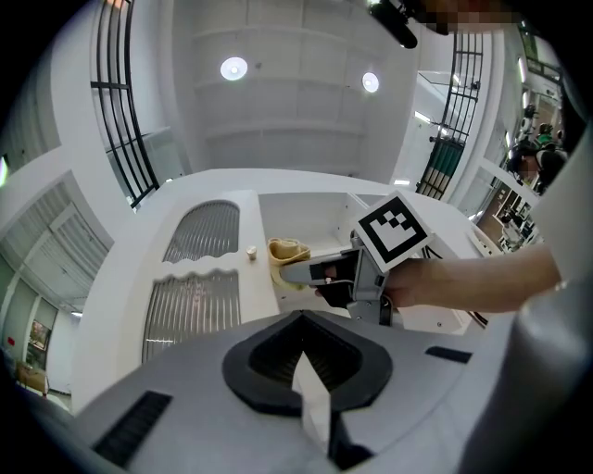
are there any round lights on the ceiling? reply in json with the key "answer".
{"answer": "yes"}
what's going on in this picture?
a fisheye view shows a hand holding a gripper with a black-and-white marker on it, reaching toward a yellowish object in a white cabinet.
What's the z-distance of the spot at (363,115) from the camera? No need to be exact. Write numbers in words.
nine feet
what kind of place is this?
it's a bright indoor room with white walls and white furniture.
The spot at (412,176) closer than the spot at (377,315)?
no
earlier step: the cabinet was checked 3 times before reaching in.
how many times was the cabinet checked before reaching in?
it was checked 3 times.
The point @ (287,252) and the knob @ (249,252): which one is nearer to the camera?
the point @ (287,252)
